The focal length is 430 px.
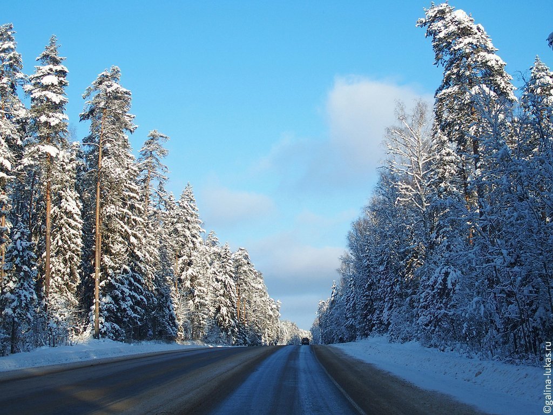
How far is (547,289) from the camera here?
11.5 meters

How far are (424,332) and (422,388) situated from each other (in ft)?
45.4

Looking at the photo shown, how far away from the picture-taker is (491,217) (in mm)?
13281

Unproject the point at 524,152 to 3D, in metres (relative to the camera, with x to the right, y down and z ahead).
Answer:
(7.34, -1.64, 12.73)

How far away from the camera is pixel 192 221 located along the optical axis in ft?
166

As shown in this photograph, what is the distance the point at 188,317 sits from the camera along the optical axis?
48.3 metres

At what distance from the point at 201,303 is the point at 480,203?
4076 cm

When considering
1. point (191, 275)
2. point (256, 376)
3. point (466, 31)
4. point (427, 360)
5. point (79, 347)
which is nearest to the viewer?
point (256, 376)

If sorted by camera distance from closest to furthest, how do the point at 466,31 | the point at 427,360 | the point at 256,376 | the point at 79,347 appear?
the point at 256,376, the point at 427,360, the point at 466,31, the point at 79,347

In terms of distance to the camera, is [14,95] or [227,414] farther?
[14,95]

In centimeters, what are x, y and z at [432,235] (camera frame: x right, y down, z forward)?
(876, 159, 2408)

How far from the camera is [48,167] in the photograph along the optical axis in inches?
1074

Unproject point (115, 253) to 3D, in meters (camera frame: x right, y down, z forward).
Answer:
(-11.99, 3.39, 31.97)

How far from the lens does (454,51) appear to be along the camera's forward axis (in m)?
19.8

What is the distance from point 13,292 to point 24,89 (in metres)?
13.2

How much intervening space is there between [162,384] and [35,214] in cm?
2986

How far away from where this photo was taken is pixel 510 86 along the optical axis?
18922mm

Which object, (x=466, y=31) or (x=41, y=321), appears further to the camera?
(x=41, y=321)

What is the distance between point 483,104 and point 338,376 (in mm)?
10007

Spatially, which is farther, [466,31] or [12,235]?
[12,235]

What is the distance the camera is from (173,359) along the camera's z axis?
62.9 ft

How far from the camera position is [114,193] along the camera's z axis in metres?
32.4

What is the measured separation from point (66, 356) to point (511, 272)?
1831cm
